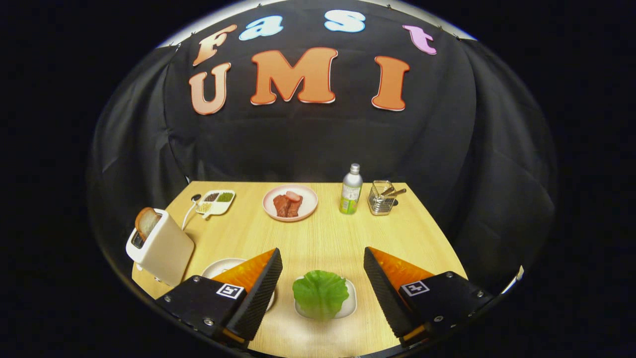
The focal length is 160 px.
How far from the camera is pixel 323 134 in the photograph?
72.1 centimetres

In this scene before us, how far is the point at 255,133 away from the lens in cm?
72.9

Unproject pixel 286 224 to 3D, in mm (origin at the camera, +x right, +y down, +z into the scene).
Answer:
(-122, 153, 529)

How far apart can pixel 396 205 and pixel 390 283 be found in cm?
61.7

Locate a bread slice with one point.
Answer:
[146, 222]

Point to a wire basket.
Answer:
(381, 198)

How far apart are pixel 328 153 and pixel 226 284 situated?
2.477 feet

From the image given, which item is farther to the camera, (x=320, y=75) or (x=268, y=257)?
(x=320, y=75)

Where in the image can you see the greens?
(320, 293)

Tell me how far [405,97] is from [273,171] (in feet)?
2.652

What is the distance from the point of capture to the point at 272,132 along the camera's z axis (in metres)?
0.725

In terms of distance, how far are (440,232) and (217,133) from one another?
1200 mm

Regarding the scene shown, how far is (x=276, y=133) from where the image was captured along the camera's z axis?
72.7 centimetres

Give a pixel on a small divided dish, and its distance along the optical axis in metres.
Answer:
(216, 201), 0.586 metres

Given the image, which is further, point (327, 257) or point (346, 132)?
point (346, 132)

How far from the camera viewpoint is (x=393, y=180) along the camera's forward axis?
2.757 feet

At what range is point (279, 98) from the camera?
0.615m

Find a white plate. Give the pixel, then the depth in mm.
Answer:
(221, 267), 320 mm

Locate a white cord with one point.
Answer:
(188,212)

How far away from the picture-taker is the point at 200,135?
75.2 centimetres

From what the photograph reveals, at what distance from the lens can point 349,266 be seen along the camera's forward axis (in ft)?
1.272

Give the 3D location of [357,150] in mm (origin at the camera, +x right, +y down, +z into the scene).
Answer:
(169, -194, 755)
